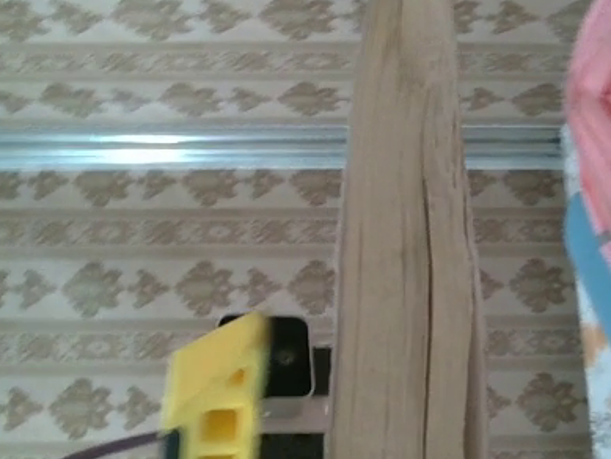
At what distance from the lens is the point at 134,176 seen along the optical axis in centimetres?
81.1

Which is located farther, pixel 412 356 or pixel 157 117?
pixel 157 117

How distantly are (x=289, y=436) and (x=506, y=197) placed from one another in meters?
0.605

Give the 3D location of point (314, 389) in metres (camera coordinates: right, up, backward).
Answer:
(0.004, -0.070, -0.265)

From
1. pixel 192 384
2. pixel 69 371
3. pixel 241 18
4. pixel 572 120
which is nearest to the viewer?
pixel 192 384

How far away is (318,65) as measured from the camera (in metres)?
0.667

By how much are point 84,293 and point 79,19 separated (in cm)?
31.3

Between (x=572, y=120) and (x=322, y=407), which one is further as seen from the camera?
(x=572, y=120)

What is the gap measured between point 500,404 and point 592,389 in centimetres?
12.3

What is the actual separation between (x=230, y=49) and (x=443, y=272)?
0.623m

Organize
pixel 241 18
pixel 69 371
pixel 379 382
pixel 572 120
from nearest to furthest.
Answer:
pixel 379 382, pixel 572 120, pixel 241 18, pixel 69 371

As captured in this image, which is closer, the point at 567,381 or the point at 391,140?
the point at 391,140

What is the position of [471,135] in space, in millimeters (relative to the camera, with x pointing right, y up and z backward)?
(209, 117, -761)

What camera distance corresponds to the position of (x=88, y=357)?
73.7 cm

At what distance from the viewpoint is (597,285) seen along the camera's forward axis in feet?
1.561

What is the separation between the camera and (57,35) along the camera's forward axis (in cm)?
64.1

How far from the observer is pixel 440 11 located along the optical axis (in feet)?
0.256

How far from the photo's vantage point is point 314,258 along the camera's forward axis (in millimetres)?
757

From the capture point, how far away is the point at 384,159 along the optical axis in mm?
68

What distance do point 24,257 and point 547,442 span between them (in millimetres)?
662

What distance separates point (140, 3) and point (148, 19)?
0.021m

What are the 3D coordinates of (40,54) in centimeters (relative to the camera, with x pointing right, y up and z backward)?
(-26.5, 17.5, -67.2)

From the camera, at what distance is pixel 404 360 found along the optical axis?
5.8 cm
